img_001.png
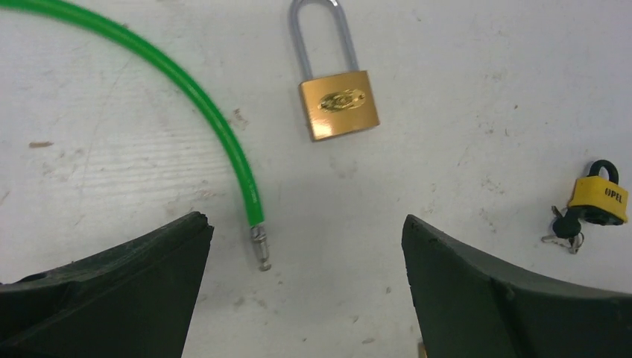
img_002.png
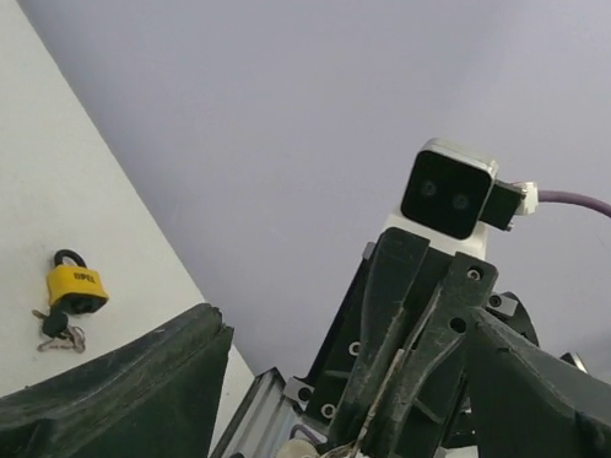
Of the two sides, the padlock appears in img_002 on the left.
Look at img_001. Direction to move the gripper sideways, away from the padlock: left.
